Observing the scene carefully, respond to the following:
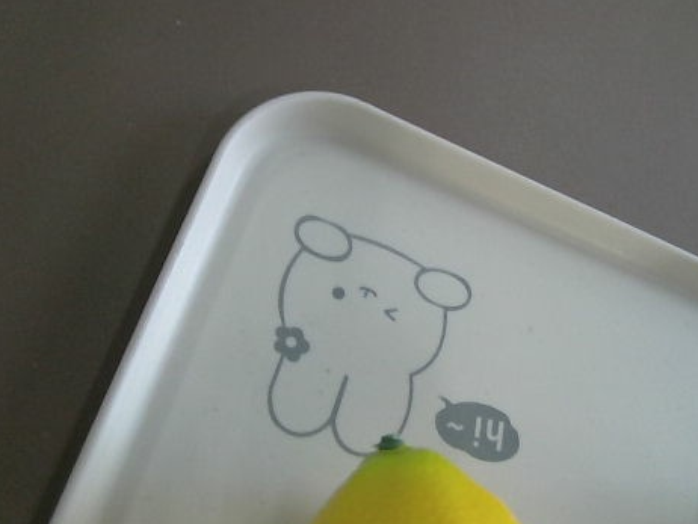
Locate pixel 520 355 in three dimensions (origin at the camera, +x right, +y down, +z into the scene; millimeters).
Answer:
(55, 30, 224)

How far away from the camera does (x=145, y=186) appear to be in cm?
21.0

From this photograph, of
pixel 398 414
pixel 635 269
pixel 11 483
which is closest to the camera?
pixel 11 483

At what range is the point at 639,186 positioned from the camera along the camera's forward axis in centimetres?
25.4

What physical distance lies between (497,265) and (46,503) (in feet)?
0.480

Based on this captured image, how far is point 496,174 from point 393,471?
0.108 metres

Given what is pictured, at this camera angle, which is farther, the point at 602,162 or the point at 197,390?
the point at 602,162

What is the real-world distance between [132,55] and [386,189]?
3.45 inches

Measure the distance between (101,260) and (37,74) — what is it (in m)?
0.059

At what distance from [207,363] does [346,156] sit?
3.05 inches

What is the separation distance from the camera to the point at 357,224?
8.71 inches

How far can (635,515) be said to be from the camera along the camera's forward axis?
0.722ft

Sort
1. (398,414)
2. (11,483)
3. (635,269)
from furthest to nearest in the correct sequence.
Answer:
(635,269) > (398,414) > (11,483)

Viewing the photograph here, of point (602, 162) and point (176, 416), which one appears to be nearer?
point (176, 416)

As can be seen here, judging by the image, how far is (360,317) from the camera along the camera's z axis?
0.703 feet

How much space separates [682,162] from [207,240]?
0.181 meters

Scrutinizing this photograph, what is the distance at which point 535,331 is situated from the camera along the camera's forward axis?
0.746ft

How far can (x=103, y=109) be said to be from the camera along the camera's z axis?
0.698ft

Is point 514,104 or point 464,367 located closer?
point 464,367

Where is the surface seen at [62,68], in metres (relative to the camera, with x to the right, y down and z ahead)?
(-0.084, -0.057, 0.213)

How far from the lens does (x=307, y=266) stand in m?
0.214

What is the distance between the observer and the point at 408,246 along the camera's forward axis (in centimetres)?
22.4

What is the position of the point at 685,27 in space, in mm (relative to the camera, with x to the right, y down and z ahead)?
(139, -97, 280)
